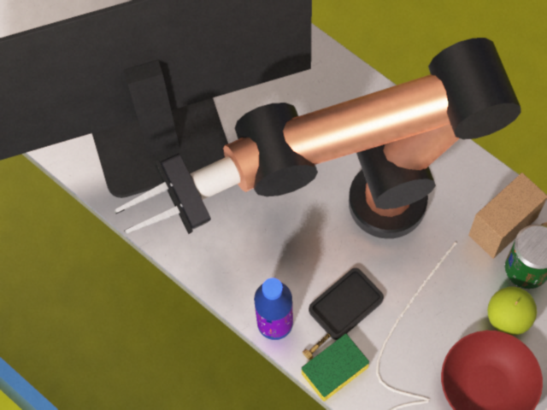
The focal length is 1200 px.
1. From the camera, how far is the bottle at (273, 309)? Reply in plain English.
Measured from the camera, the bottle at (273, 309) is 1.82 metres away.
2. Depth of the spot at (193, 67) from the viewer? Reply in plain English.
The distance between the lens and the spot at (193, 67) is 1.89 metres.
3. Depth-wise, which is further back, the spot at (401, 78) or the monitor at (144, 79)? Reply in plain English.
Of the spot at (401, 78) and the monitor at (144, 79), the camera is farther from the spot at (401, 78).
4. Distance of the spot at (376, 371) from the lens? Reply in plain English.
The spot at (376, 371) sits 1.92 metres from the camera.
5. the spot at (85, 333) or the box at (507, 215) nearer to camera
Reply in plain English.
Of the box at (507, 215) and the spot at (85, 333), the one nearer the lens is the box at (507, 215).
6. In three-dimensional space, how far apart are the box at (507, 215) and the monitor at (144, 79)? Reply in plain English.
The distance of the box at (507, 215) from the monitor at (144, 79) is about 0.61 metres.
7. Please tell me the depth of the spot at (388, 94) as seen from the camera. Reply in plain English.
The image puts the spot at (388, 94) at a depth of 1.74 metres.
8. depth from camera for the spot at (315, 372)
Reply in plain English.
Relative to the camera, the spot at (315, 372) sits at a depth of 1.89 metres.
